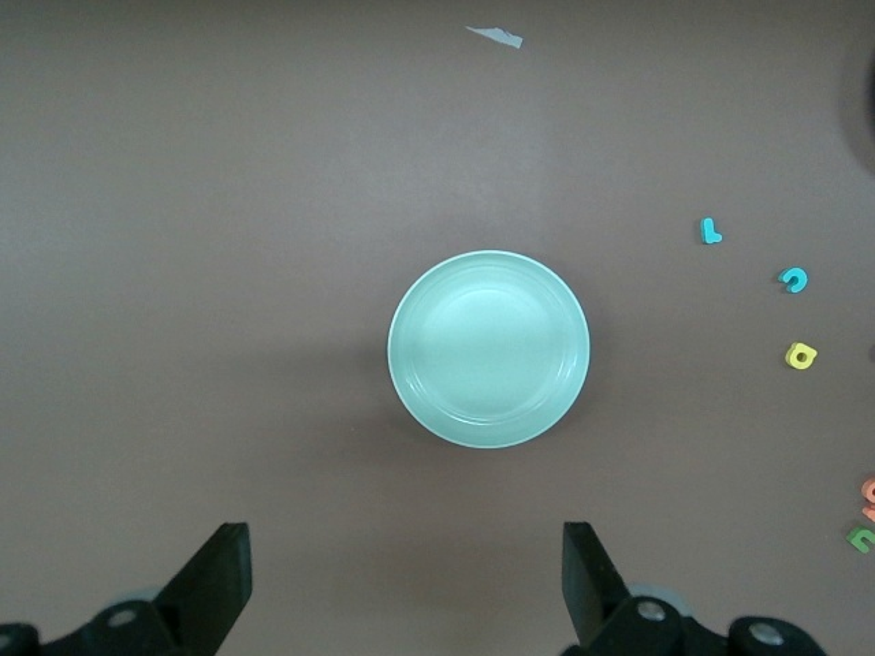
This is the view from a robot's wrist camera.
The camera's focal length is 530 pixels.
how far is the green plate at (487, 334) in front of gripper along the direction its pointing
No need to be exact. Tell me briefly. About 38cm.
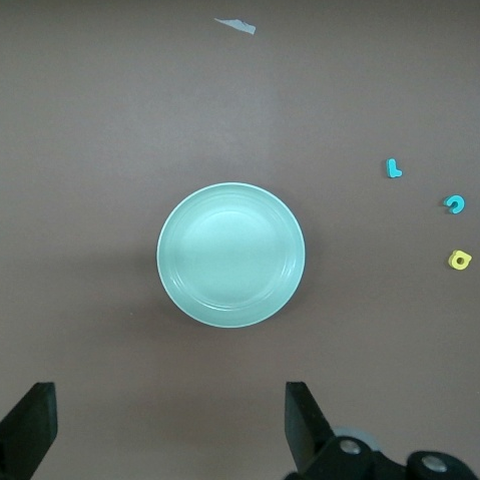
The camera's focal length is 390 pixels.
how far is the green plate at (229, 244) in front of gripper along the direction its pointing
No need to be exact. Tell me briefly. About 38cm.
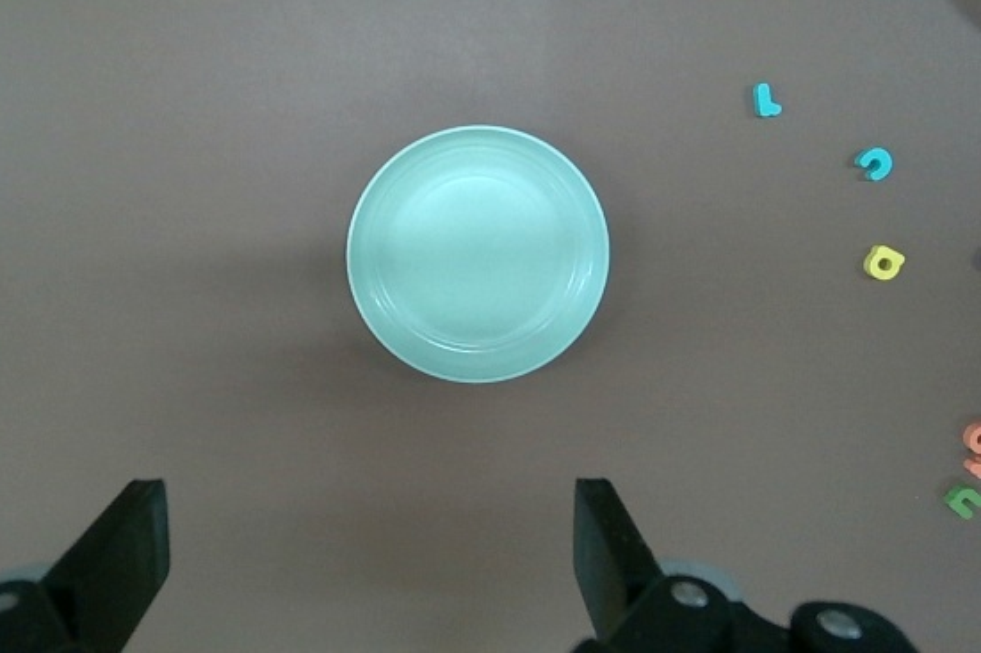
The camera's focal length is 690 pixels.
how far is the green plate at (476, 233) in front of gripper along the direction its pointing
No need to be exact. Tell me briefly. About 38cm.
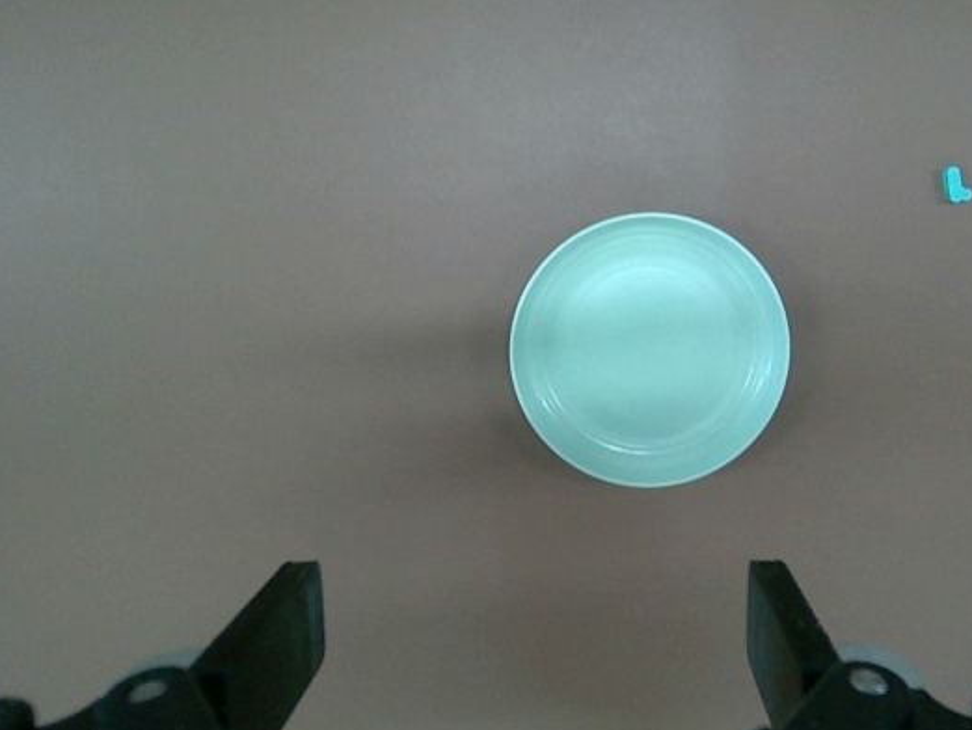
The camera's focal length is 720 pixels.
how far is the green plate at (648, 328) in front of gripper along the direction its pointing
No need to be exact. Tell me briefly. About 37cm.
